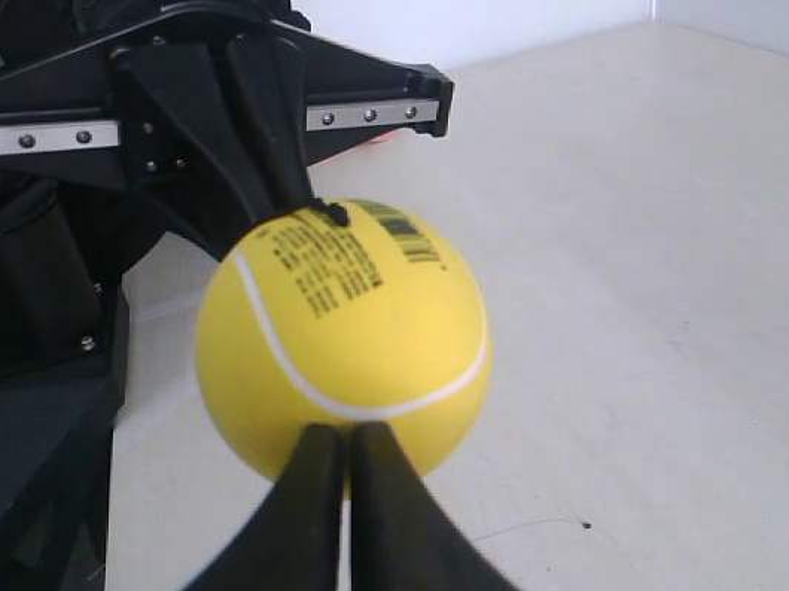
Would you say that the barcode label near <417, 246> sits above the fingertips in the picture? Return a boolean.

true

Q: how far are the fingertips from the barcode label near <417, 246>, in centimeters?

approximately 4.1 cm

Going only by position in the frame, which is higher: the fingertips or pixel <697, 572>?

the fingertips

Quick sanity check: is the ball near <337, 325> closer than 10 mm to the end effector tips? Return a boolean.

false

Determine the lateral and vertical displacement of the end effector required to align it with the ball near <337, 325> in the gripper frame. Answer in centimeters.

left by 0.2 cm; up by 2.4 cm

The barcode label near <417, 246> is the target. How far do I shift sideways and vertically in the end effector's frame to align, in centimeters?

right by 1.2 cm; up by 3.1 cm

